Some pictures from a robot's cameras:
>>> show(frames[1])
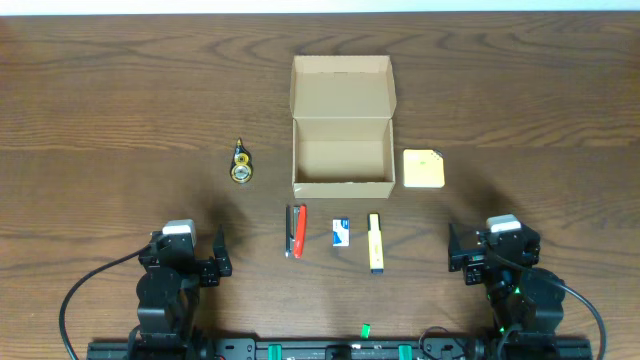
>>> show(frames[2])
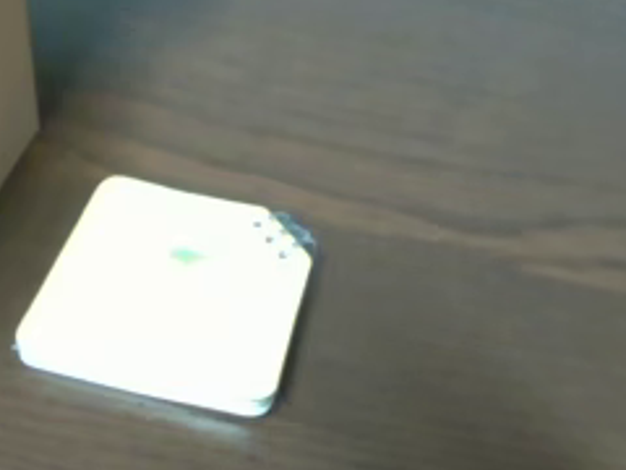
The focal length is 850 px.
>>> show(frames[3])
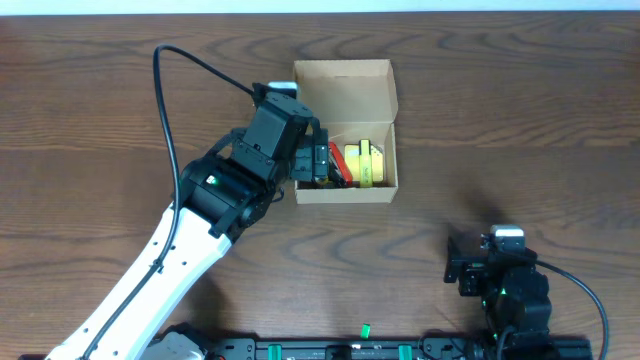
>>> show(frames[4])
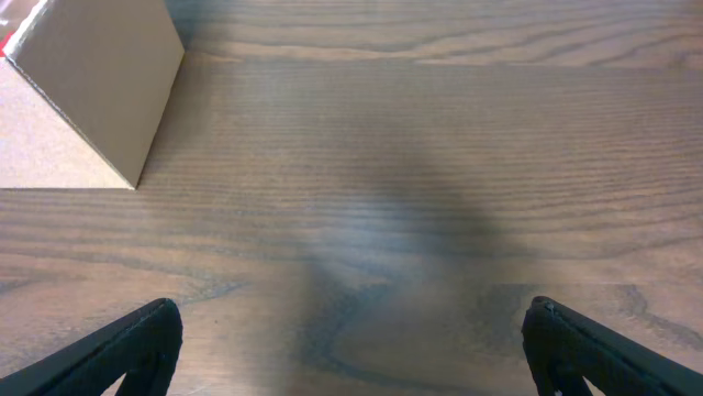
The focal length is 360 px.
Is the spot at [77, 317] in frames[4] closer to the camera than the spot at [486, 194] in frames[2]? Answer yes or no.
yes
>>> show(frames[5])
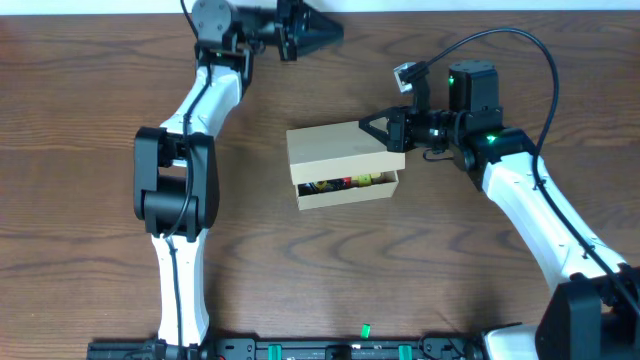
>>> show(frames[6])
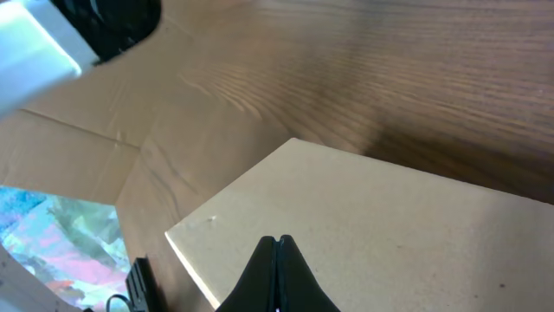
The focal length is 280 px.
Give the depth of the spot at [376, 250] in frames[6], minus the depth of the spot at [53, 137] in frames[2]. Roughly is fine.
-18 cm
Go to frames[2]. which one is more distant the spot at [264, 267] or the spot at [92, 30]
the spot at [92, 30]
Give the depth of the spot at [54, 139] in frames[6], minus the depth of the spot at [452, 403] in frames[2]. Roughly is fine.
46 cm
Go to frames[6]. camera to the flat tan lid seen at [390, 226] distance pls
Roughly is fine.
16 cm
